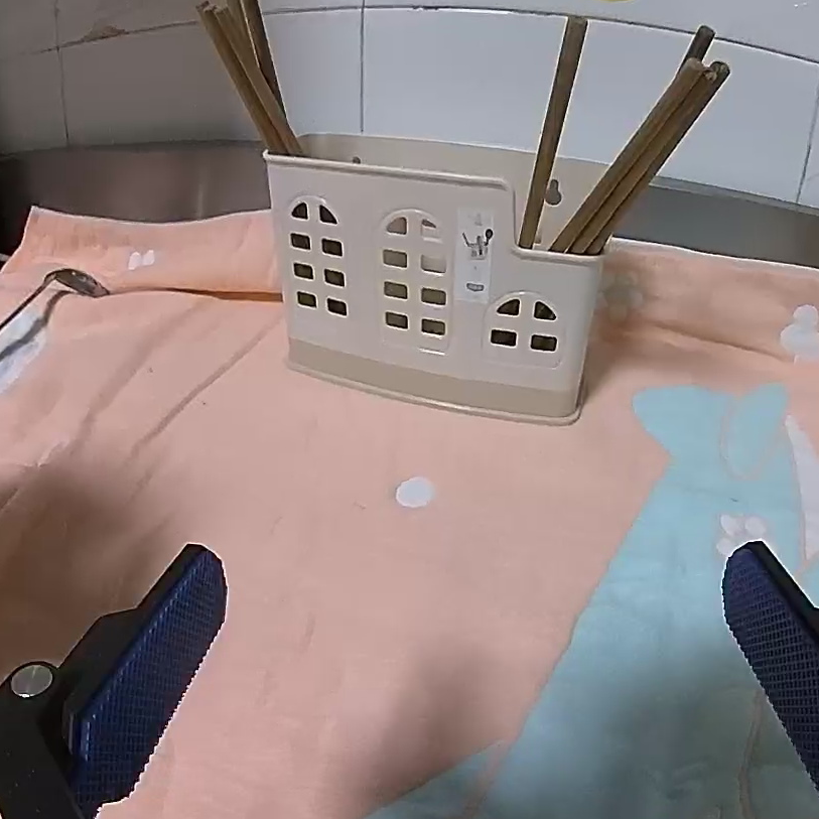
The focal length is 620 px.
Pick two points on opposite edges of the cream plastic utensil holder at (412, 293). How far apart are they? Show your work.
Real size ≈ 15.3 cm
Edge pixels: (414, 399), (440, 143)
Size in the image = √((440 − 414)² + (399 − 143)²) = 257 px
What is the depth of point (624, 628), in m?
0.246
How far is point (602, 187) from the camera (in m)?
0.262
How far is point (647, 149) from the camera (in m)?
0.236
